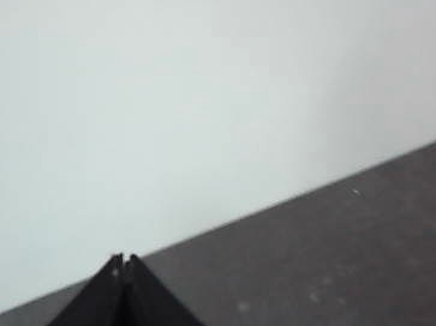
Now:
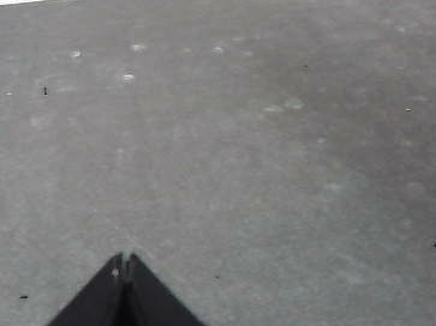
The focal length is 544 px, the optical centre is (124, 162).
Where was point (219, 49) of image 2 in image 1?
[306, 297]
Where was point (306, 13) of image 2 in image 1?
[370, 232]
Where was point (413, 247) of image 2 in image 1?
out of view
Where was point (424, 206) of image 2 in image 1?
out of view
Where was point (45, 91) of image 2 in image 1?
out of view
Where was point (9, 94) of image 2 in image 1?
out of view
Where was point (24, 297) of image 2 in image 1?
out of view
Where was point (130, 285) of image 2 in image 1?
on the gripper
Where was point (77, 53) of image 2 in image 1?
hidden
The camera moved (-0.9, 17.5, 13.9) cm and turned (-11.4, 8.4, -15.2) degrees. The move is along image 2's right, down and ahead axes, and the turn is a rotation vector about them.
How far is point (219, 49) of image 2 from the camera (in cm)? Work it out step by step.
Match in image 1: (306, 297)
Lens distortion: small
With the camera's turn undone = (306, 297) rotated by (11.4, -8.4, 15.2) degrees = (192, 214)
Parallax in y = 214 − 49 = 165 px
Pixels from centre = 214 − 162 = 52 px
Depth = (focal length × move down − pixels from centre × move ahead) ÷ parallax = (544 × 17.5 − 52 × 13.9) ÷ 165 = (9520 − 722.8) ÷ 165 = 8797.2 ÷ 165 = 53.3 cm
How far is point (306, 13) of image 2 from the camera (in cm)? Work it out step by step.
Match in image 1: (370, 232)
Lens distortion: small
With the camera's turn undone = (370, 232) rotated by (11.4, -8.4, 15.2) degrees = (266, 171)
Parallax in y = 171 − 13 = 158 px
Pixels from centre = 171 − 162 = 9 px
Depth = (focal length × move down − pixels from centre × move ahead) ÷ parallax = (544 × 17.5 − 9 × 13.9) ÷ 158 = (9520 − 125.1) ÷ 158 = 9394.9 ÷ 158 = 59.5 cm
